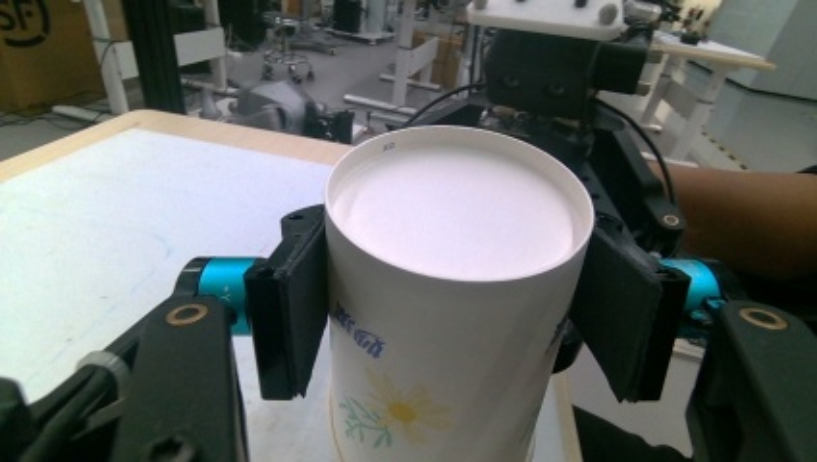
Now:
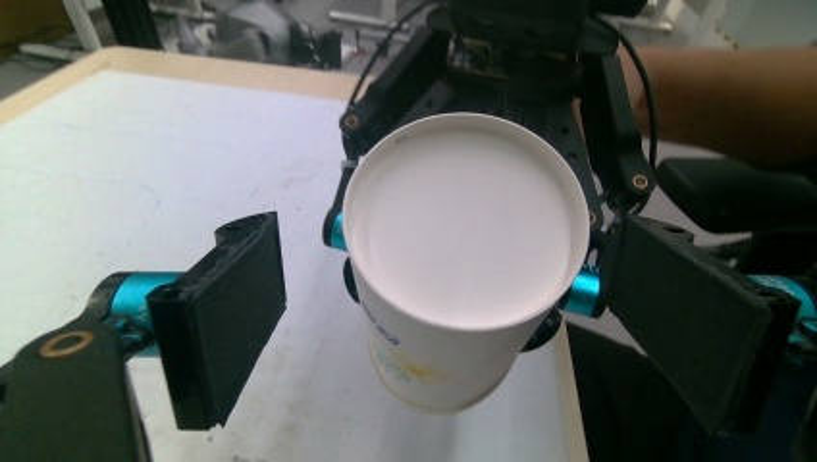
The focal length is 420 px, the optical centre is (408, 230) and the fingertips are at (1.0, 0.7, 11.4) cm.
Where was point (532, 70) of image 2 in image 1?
[551, 132]
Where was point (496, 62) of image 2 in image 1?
[520, 126]
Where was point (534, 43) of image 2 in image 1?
[552, 109]
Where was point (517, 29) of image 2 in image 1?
[536, 88]
